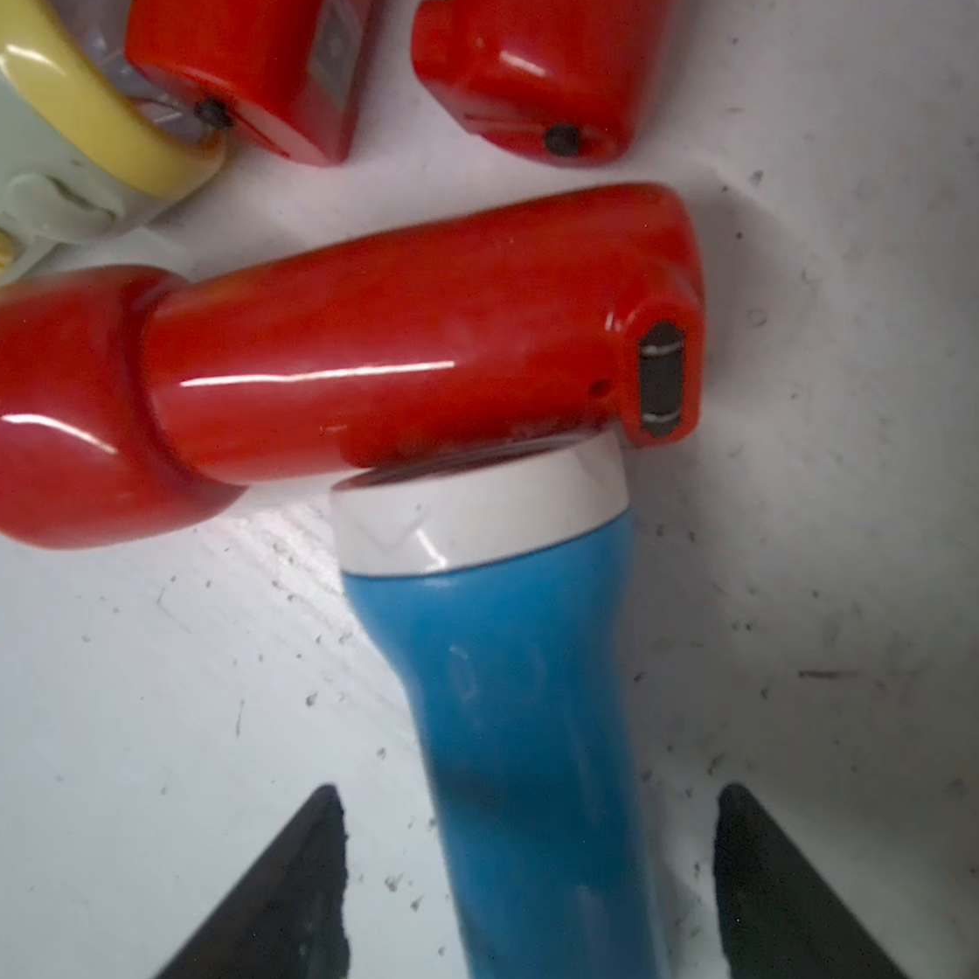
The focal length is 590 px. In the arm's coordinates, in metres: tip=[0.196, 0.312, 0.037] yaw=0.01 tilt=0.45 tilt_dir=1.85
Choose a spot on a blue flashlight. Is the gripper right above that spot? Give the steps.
Blue flashlight: pixel (513, 733)
Where the gripper would land: (535, 816)
Offset right in the image ≈ -0.003 m
Offset up in the image ≈ 0.016 m
Image right, in the arm's axes = (cos(yaw), sin(yaw)) = (cos(0.01), sin(0.01)) = (1.000, 0.010)
Image up, in the arm's axes = (-sin(yaw), cos(yaw)) = (-0.010, 1.000)
Move = offset right × image right + offset up × image up = -0.003 × (1.000, 0.010) + 0.016 × (-0.010, 1.000) = (-0.003, 0.016) m
New position = tip + move = (0.196, 0.312) + (-0.003, 0.016) = (0.193, 0.328) m
Length of the move = √((-0.003)² + 0.016²) = 0.016 m
Lined up (within 0.02 m)? 0.016 < 0.02, so yes
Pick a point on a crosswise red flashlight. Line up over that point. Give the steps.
Crosswise red flashlight: pixel (330, 361)
Where the gripper would land: (535, 816)
Offset right in the image ≈ -0.031 m
Offset up in the image ≈ 0.067 m
Image right, in the arm's axes = (cos(yaw), sin(yaw)) = (cos(0.01), sin(0.01)) = (1.000, 0.010)
Image up, in the arm's axes = (-sin(yaw), cos(yaw)) = (-0.010, 1.000)
Move = offset right × image right + offset up × image up = -0.031 × (1.000, 0.010) + 0.067 × (-0.010, 1.000) = (-0.032, 0.067) m
New position = tip + move = (0.196, 0.312) + (-0.032, 0.067) = (0.164, 0.379) m
Length of the move = √((-0.032)² + 0.067²) = 0.074 m
Lined up to begin with (within 0.02 m)? 0.074 ≥ 0.02, so no
